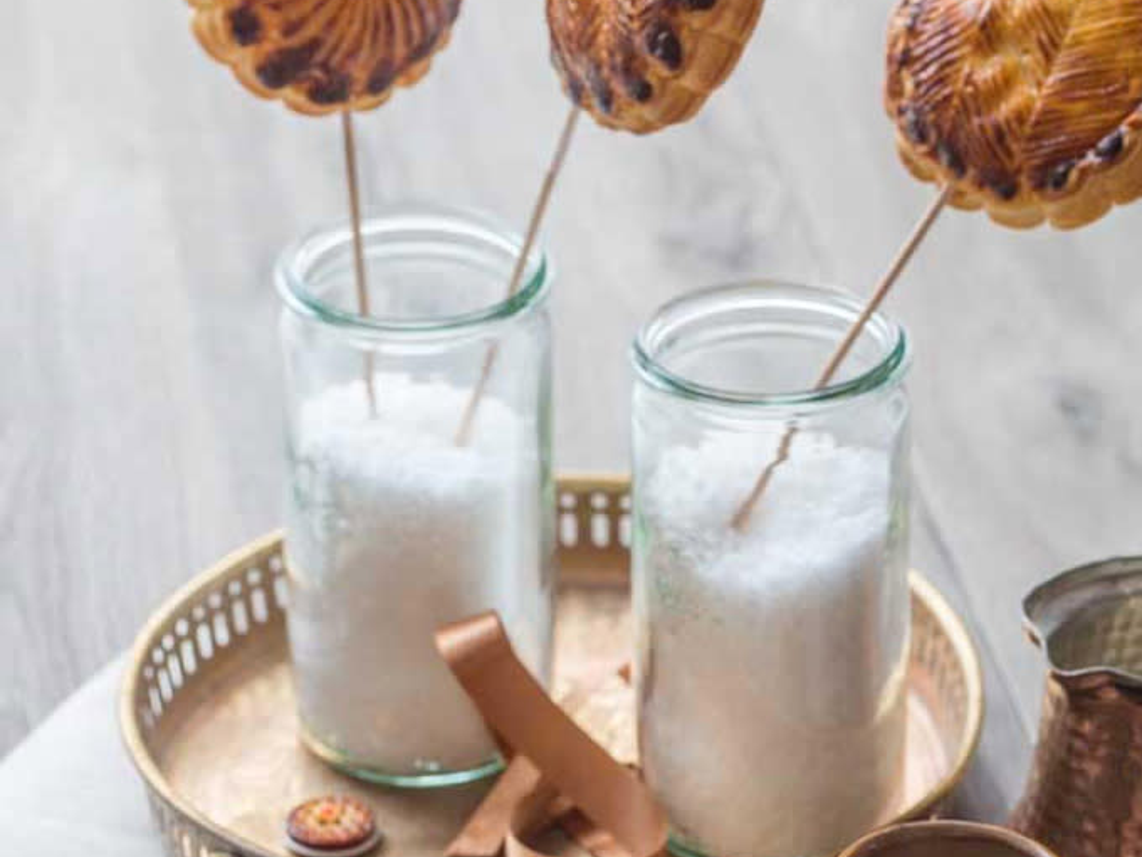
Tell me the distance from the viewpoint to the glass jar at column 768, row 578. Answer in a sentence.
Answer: It's 94 cm away.
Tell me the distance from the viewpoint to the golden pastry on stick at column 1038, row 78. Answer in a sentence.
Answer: It's 88 cm away.
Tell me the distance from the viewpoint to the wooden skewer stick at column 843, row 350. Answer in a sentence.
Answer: It's 92 cm away.
